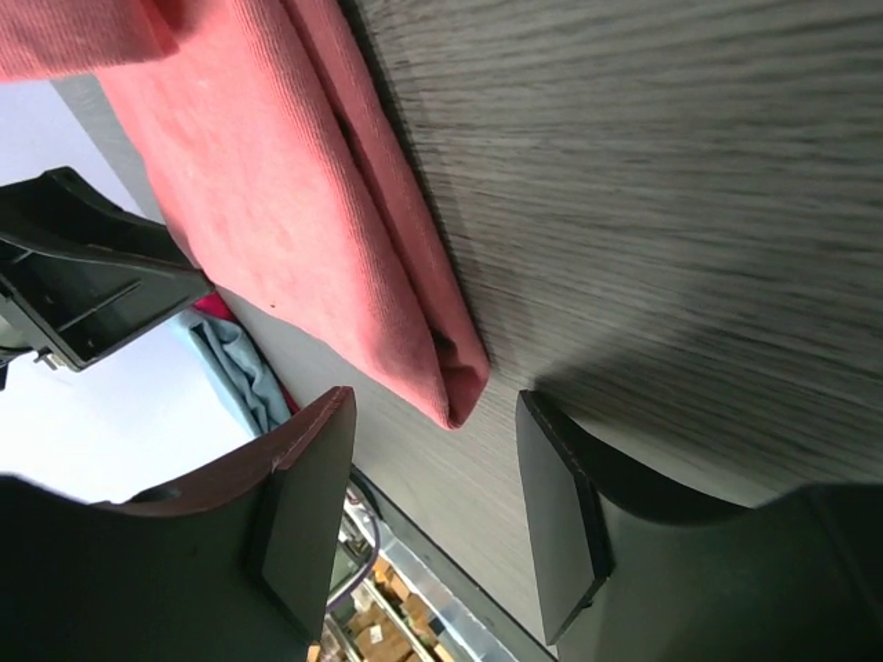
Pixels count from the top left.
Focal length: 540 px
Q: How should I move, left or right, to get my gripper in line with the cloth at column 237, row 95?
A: From what I can see, left.
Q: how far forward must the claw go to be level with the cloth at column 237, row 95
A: The cloth at column 237, row 95: 4.3 cm.
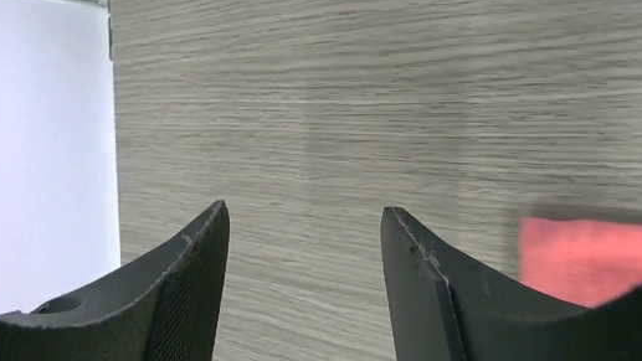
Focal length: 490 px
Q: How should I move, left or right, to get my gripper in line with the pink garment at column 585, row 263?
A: From what I can see, right.
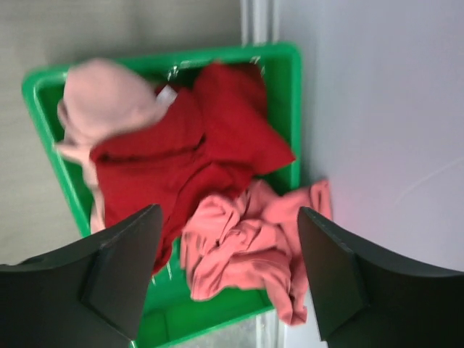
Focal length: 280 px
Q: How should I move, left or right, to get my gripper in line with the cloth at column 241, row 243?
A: From what I can see, right.
